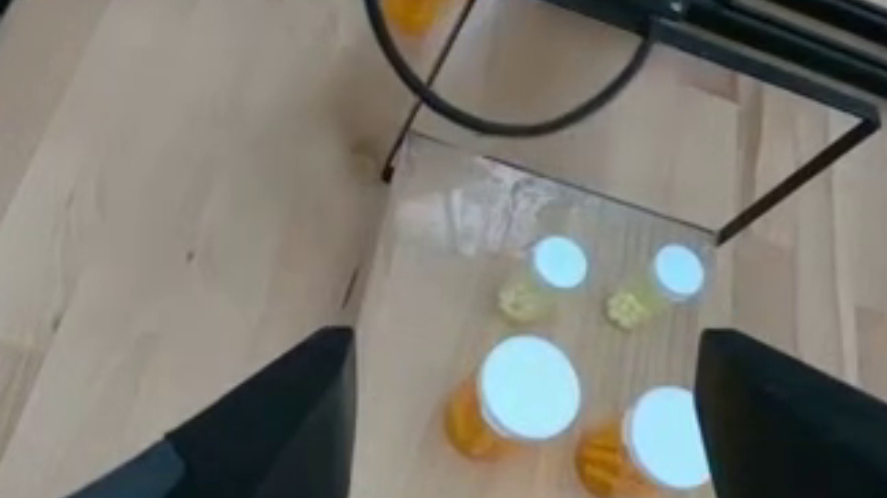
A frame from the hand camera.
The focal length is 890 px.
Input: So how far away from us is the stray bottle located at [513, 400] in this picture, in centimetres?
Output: Roughly 37.4 centimetres.
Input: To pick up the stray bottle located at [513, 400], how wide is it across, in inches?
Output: Approximately 1.6 inches.
